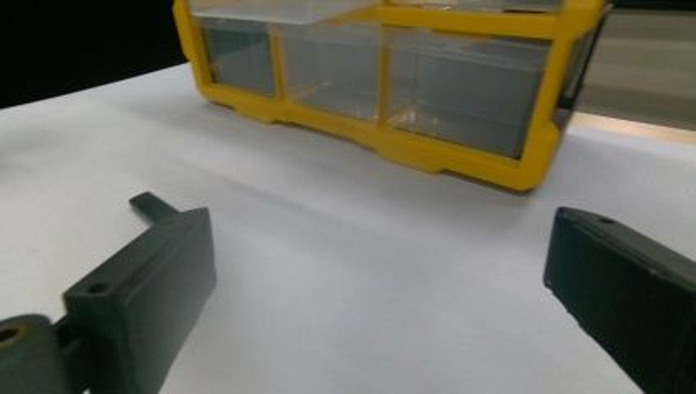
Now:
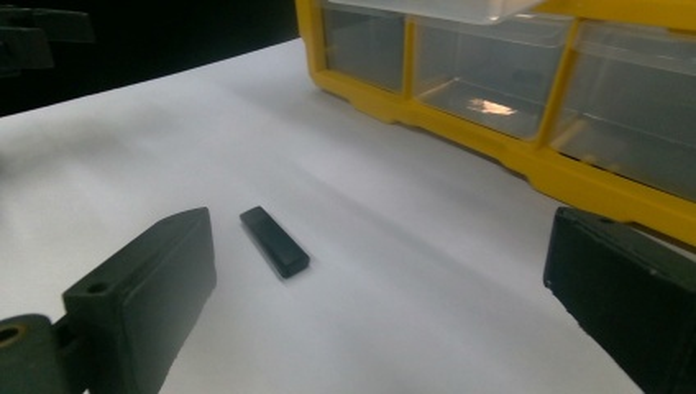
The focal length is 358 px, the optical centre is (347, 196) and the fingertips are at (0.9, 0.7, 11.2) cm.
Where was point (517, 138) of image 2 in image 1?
[364, 120]
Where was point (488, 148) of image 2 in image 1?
[345, 131]
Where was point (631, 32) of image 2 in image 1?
[417, 33]
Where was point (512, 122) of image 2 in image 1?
[365, 111]
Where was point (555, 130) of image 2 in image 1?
[390, 110]
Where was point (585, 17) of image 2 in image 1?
[384, 23]
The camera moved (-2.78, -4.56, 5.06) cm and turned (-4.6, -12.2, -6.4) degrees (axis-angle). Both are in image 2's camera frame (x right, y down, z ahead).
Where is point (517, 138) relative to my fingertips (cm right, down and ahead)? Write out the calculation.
Same point in image 1: (364, 120)
Lens distortion: small
Corrected for the turn = (364, 120) rotated by (4.6, 12.2, 6.4) degrees = (454, 93)
Disparity in x = 454 - 517 = -63 px
Pixels from centre = 454 - 347 = 107 px
Depth = (focal length · move right - pixels from centre · move ahead) / disparity = (358 · (-2.78) - 107 · 5.06) / (-63) = (-995.24 - 541.42) / (-63) = -1536.66 / (-63) = 24.4 cm
Right of the camera = (x - centre x) · depth / focal length = (517 - 347) · 24.4 / 358 = 11.6 cm
Down from the camera = (y - centre y) · depth / focal length = (138 - 196) · 24.4 / 358 = -4.0 cm
From the fingertips = (right, down, depth) - fingertips = (11.6, -4.0, 24.4) - (0.9, 0.7, 11.2) = (10.7, -4.7, 13.2) cm
If I closed now, would that point be between the fingertips? no
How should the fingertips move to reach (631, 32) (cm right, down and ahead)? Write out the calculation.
Same point in image 1: (417, 33)
Lens distortion: small
Corrected for the turn = (417, 33) rotated by (4.6, 12.2, 6.4) degrees = (528, -3)
Disparity in x = 528 - 631 = -103 px
Pixels from centre = 528 - 347 = 181 px
Depth = (focal length · move right - pixels from centre · move ahead) / disparity = (358 · (-2.78) - 181 · 5.06) / (-103) = (-995.24 - 915.86) / (-103) = -1911.1 / (-103) = 18.6 cm
Right of the camera ≈ 14.9 cm
Down from the camera ≈ -8.6 cm
From the fingertips = (right, down, depth) - fingertips = (14.9, -8.6, 18.6) - (0.9, 0.7, 11.2) = (14.0, -9.3, 7.4) cm
If I closed now, would that point be between the fingertips? no
